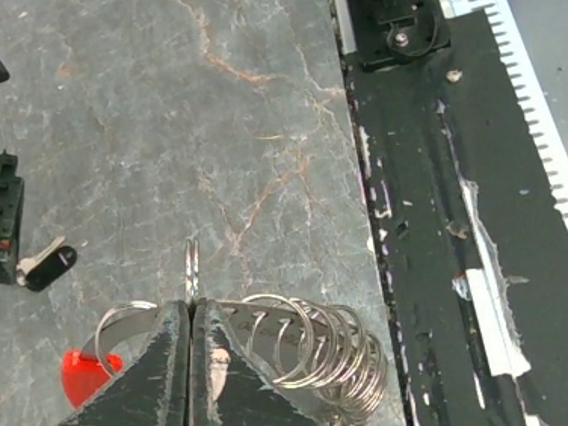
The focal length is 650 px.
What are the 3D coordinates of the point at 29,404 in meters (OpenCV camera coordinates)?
(-0.185, 0.139, 0.451)

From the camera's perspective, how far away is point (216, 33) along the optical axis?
0.602 m

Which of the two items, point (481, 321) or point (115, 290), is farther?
point (115, 290)

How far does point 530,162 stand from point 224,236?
21.6 cm

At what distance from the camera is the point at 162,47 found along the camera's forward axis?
611 mm

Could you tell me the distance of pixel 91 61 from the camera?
62.7 centimetres

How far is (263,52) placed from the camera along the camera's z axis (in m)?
0.576

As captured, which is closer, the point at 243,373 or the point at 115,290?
the point at 243,373

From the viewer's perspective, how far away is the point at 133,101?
583 millimetres

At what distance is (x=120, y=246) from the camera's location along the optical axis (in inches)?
19.83

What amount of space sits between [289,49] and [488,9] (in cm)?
15.9

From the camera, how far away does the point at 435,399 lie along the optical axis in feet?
1.294

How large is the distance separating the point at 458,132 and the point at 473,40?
86 mm

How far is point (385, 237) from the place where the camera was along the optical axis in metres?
0.455

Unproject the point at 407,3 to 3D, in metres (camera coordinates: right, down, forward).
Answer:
(0.095, -0.166, 0.541)

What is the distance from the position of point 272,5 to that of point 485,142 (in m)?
0.243

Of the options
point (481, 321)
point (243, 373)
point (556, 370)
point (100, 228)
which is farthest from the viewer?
point (100, 228)

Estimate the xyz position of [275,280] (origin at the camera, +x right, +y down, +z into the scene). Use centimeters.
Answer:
(-0.7, 4.7, 45.9)

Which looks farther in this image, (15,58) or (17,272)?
(15,58)

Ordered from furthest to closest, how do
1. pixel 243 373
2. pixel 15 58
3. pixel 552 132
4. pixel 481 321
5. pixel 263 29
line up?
pixel 15 58 → pixel 263 29 → pixel 552 132 → pixel 481 321 → pixel 243 373

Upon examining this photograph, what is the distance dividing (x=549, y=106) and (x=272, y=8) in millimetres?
255

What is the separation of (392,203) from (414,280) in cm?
6.1

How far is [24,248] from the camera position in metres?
0.526
